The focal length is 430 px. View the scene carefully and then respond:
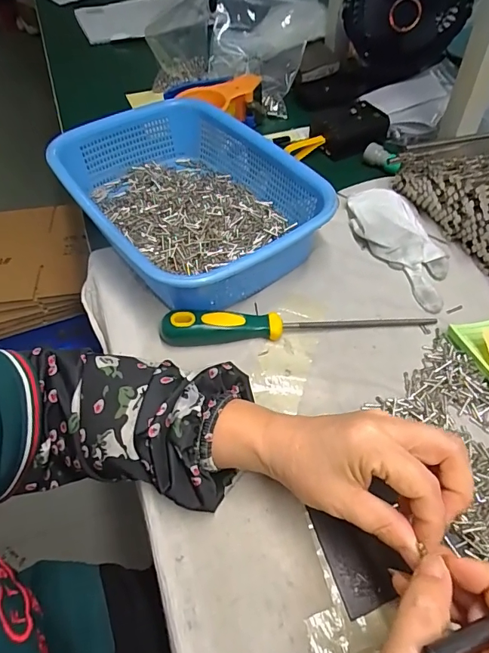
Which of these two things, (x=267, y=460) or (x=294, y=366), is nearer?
(x=267, y=460)

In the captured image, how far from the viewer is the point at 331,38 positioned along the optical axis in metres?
0.693

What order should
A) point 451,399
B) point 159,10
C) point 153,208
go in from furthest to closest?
point 159,10 > point 153,208 > point 451,399

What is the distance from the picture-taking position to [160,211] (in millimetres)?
481

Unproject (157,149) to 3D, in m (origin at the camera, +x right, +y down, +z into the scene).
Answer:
(-0.111, -0.225, 0.553)

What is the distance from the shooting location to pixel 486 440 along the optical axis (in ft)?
1.117

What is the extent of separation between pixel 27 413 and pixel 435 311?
0.359 m

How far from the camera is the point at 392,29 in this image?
1.954 ft

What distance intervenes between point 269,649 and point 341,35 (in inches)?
29.65

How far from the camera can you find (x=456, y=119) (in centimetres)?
49.1

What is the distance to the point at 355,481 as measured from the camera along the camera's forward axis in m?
0.240

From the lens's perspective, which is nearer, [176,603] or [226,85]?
[176,603]

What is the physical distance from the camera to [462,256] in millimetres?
463

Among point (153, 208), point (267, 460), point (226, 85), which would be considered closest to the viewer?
point (267, 460)

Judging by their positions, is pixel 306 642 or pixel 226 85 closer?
pixel 306 642

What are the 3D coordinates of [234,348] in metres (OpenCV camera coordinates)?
(-0.009, 0.020, 0.395)

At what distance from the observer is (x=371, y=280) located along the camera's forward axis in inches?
17.72

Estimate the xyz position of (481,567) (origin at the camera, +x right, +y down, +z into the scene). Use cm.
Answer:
(11.4, 11.6, 20.9)

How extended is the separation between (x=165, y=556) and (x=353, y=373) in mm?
203

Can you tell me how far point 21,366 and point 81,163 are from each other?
1.005 ft

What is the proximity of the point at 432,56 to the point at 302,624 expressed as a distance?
2.355ft

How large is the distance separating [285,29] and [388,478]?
2.189ft

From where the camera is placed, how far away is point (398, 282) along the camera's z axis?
17.52 inches
